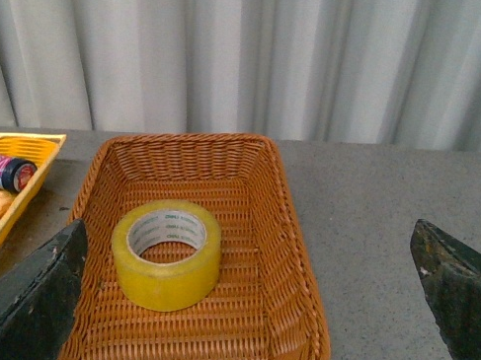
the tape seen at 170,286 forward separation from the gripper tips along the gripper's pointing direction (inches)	6.6
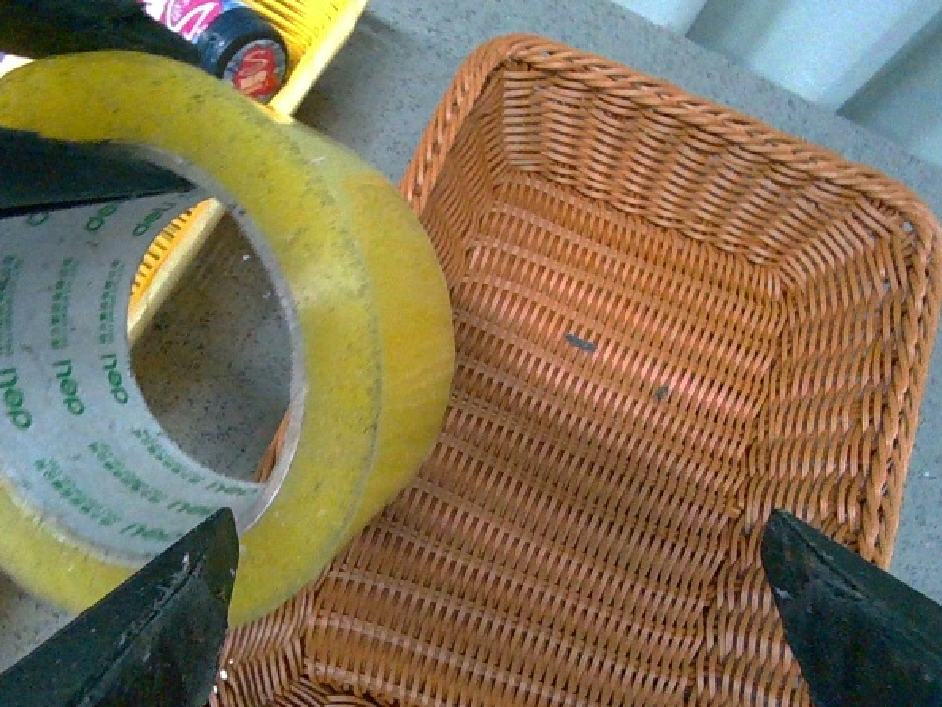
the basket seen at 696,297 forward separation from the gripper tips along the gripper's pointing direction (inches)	9.2
